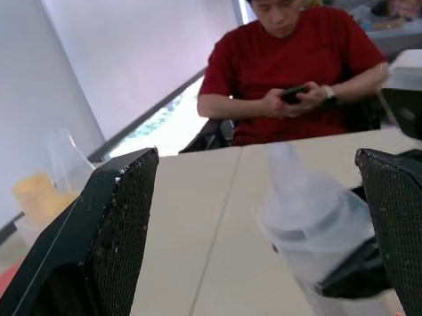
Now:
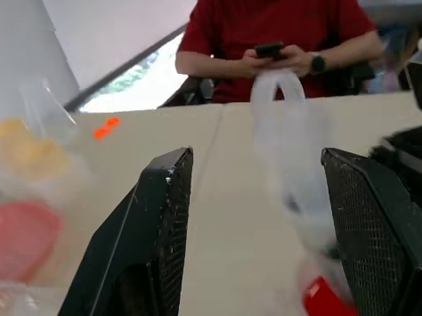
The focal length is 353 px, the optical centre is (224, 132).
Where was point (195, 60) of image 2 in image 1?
[215, 102]
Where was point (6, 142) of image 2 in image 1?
[32, 197]
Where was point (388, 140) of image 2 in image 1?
moved
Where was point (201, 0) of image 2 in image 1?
[218, 45]
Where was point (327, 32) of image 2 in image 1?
[341, 67]
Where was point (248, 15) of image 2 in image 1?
[263, 56]
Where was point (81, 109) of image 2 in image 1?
[107, 158]
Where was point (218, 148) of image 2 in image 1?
[238, 191]
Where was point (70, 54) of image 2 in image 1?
[94, 105]
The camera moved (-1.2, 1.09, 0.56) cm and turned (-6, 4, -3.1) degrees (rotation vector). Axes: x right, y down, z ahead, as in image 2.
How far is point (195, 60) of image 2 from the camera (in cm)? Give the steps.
Match in image 1: (215, 102)
Lens distortion: small
Without the rotation = (215, 102) rotated by (6, -4, 3.1) degrees = (193, 63)
Shift in y = 63 - 60 = 3 px, too small to triangulate
Estimated depth ~ 111.8 cm
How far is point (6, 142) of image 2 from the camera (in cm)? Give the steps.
Match in image 1: (32, 197)
Lens distortion: small
Without the rotation = (32, 197) rotated by (6, -4, 3.1) degrees = (-1, 150)
Shift in y = 150 - 142 = 8 px, too small to triangulate
Estimated depth ~ 47.3 cm
